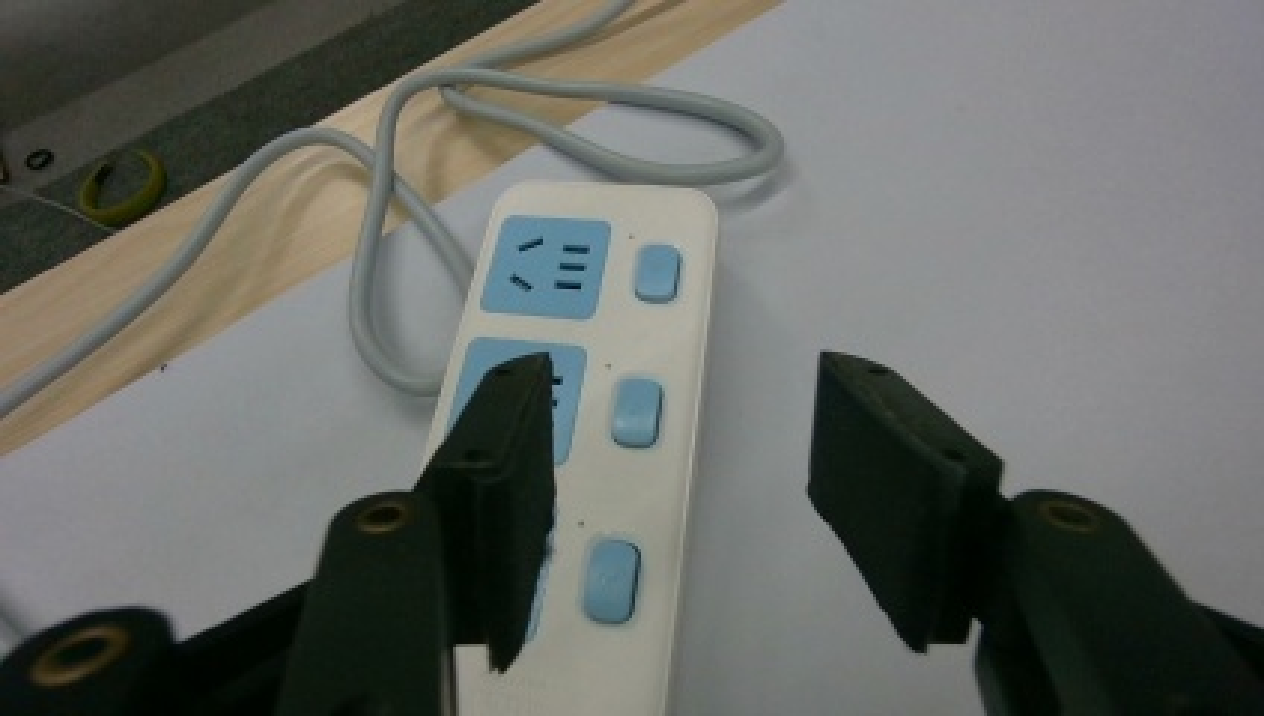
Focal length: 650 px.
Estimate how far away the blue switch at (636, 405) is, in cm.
17.7
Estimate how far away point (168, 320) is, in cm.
25.9
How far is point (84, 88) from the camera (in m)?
1.303
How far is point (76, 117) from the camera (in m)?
1.262
